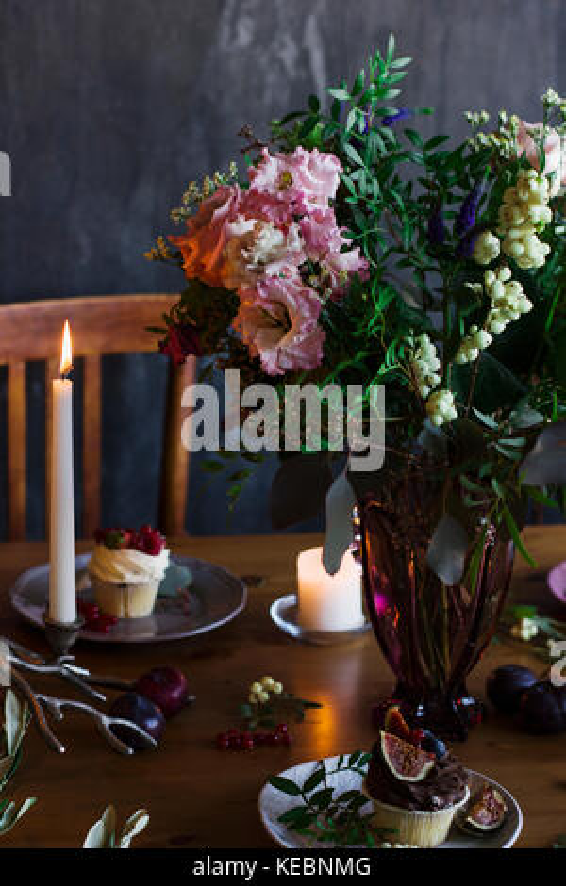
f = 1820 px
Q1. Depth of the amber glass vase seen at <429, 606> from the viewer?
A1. about 5 ft

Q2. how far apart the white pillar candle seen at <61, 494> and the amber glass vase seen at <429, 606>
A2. about 1 ft

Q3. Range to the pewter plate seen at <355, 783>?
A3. about 4 ft

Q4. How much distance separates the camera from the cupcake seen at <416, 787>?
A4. about 4 ft

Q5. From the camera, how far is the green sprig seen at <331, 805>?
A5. about 4 ft

